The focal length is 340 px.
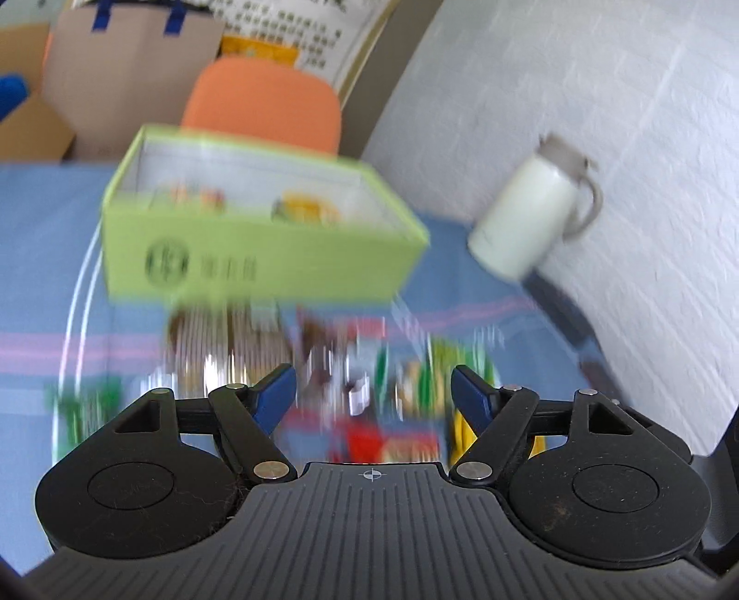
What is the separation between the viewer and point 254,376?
0.19 metres

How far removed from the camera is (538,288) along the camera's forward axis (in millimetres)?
576

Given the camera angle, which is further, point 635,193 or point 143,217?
point 635,193

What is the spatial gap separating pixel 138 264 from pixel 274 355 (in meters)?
0.13

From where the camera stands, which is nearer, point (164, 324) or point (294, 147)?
point (164, 324)

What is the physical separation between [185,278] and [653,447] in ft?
0.95

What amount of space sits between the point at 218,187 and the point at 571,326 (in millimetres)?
564

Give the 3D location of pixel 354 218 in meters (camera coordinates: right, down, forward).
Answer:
(-0.028, -0.095, 0.440)

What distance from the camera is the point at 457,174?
820mm

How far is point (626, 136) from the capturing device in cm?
46.3

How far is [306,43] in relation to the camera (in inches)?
32.29

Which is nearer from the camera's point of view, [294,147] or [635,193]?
[635,193]

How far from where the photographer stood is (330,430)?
0.756ft

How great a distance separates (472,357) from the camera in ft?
1.05

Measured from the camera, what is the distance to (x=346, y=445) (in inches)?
8.92

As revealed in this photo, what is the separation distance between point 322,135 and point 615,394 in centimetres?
78.1

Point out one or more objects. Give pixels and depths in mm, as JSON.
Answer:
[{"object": "green box", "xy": [259, 258], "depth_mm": 261}, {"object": "white thermos jug", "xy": [530, 213], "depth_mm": 521}, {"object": "orange chair", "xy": [268, 106], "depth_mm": 625}]

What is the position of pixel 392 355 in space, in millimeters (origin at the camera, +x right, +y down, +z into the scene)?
(16, 60, 324)
